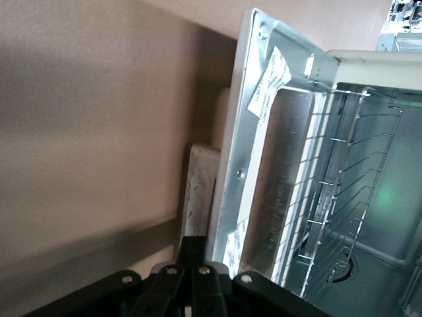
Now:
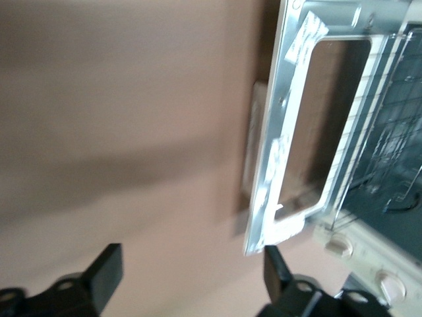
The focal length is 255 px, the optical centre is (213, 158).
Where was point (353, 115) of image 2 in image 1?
[298, 182]
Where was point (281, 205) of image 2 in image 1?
hidden
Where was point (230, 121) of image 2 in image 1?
[156, 209]
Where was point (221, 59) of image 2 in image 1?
[142, 109]
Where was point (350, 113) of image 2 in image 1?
[296, 180]
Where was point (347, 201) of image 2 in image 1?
[292, 279]
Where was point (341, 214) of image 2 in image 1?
hidden
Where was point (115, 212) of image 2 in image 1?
out of view
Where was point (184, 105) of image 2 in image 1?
[67, 194]
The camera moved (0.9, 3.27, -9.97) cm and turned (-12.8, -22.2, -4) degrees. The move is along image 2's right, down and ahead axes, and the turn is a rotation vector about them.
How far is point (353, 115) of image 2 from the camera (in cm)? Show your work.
Match in image 1: (298, 182)
Lens distortion: small
Without the rotation = (298, 182) rotated by (12.8, 22.2, 4) degrees = (432, 134)
Disparity in x = 432 − 353 = 79 px
Pixels from centre = 432 − 213 = 219 px
Depth = (focal length × move right − pixels from centre × move ahead) / disparity = (255 × 0.9 − 219 × (-9.97)) / 79 = (229.5 − (-2183.43)) / 79 = 2412.93 / 79 = 30.5 cm
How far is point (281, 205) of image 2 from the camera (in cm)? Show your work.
Match in image 1: hidden, so can't triangulate
Depth by eye ≈ 37.6 cm
